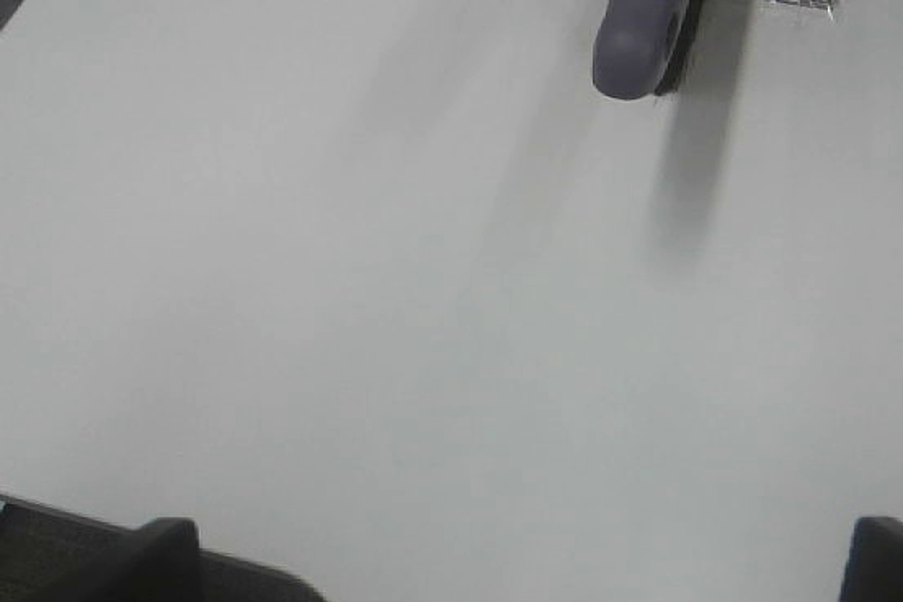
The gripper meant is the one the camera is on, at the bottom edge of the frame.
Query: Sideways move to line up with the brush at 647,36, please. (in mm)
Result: Close to 49 mm right.
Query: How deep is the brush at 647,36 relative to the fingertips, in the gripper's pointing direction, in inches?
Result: The brush at 647,36: 8.4 in.
